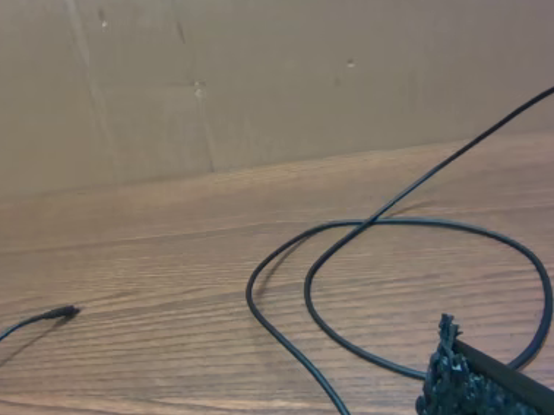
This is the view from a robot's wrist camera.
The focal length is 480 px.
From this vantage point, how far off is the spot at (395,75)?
58.0 cm

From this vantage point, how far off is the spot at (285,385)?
32.1 cm

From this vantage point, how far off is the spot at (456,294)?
37.3 cm

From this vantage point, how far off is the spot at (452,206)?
47.8 cm

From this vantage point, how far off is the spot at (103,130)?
63.8 cm

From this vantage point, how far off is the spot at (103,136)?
64.2 cm

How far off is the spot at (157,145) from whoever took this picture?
64.4 cm

